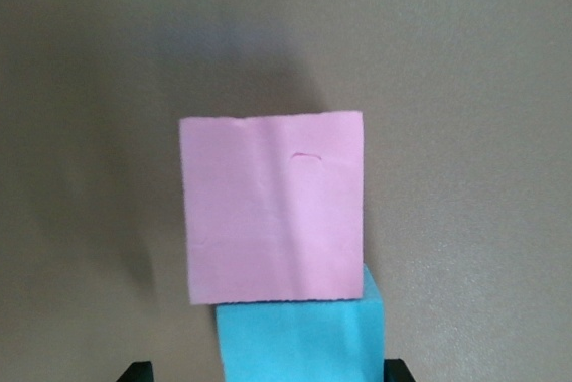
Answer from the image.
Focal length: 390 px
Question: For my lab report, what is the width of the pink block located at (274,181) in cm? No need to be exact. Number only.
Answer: 6

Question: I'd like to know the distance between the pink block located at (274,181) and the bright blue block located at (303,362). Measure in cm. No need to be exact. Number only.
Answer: 6

